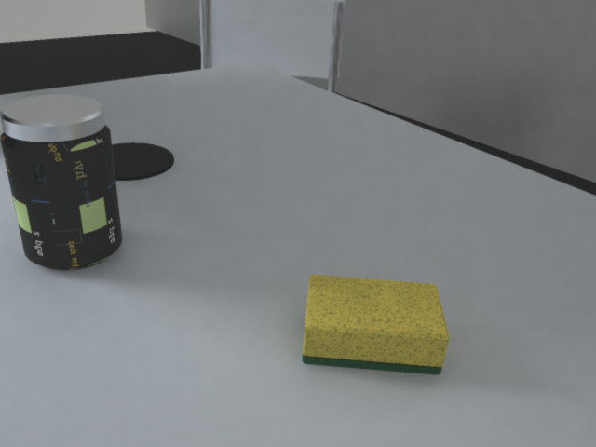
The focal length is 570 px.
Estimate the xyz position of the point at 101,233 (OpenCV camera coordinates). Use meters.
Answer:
(-0.151, 0.008, 0.443)

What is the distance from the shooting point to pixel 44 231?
423 mm

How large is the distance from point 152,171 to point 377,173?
0.25 metres

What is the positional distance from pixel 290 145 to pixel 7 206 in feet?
1.05

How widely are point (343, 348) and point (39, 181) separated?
24.1 cm

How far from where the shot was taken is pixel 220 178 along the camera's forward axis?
610mm

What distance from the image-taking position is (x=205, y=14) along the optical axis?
5.382 feet

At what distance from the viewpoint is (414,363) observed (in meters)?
0.36

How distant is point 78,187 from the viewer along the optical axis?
0.41m

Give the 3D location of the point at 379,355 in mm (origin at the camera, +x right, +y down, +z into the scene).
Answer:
(52, 84, 361)

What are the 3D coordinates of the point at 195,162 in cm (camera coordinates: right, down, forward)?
(-11.6, -6.9, 64.2)

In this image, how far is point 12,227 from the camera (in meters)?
0.50

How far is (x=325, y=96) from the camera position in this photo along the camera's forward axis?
89.6cm

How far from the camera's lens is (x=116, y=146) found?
659 mm

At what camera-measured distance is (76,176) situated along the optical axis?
0.41m

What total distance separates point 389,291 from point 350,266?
8.7 centimetres

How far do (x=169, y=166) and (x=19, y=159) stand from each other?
0.752 ft

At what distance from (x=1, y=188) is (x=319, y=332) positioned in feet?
1.25
